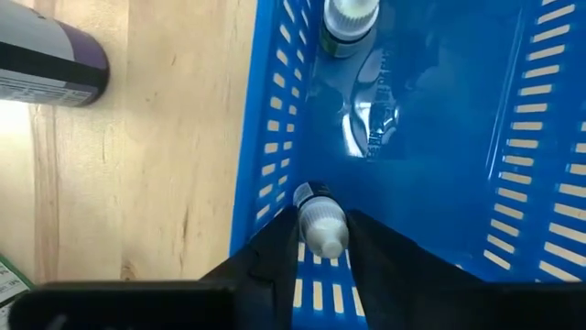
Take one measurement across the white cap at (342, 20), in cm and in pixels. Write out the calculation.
Physical size ≈ 1.6 cm
Opposite edges: (324, 20), (375, 20)
Size in pixels = 375 - 324 = 51 px
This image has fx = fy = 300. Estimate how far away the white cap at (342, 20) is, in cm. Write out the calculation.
Depth = focal length × physical size / size in pixels = 300 × 1.6 / 51 = 9.4 cm
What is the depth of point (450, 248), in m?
0.135
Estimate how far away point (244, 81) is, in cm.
13.3
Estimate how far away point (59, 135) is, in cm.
13.9
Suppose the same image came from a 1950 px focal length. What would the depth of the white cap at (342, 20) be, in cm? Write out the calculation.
Depth = focal length × physical size / size in pixels = 1950 × 1.6 / 51 = 61.2 cm
